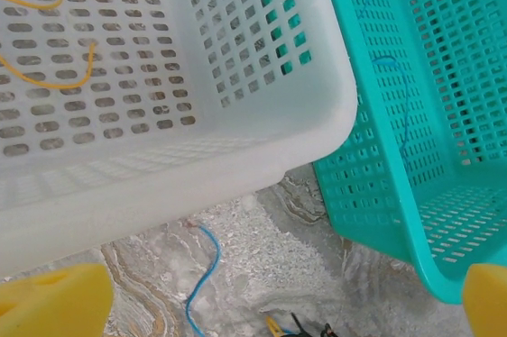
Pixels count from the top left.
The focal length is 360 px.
Are my finger tips less than 40 cm off from the white basket seen at (219, 89)?
yes
is the teal basket seen at (446, 177) left of the jaws
no
How much more must the gripper move forward for its fingers to be level with the teal basket seen at (446, 177)? (Unit: centimetres)
Around 26.9 cm to go.
